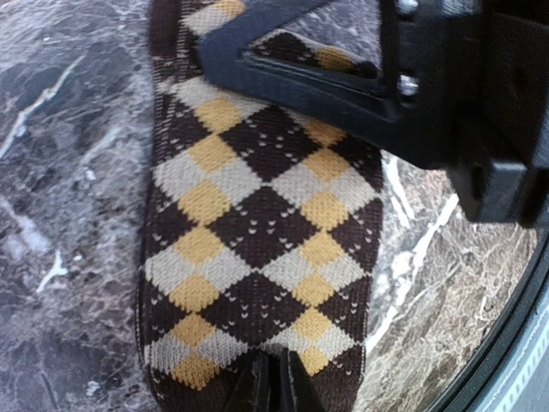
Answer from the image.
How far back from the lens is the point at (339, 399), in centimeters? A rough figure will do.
10 centimeters from the camera.
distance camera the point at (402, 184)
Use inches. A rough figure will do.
5 inches or so.
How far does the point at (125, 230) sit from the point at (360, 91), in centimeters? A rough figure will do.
~9 centimeters
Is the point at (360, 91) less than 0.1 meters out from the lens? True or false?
true
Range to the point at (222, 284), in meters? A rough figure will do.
Close to 0.09 meters.
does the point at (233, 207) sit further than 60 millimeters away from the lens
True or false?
true
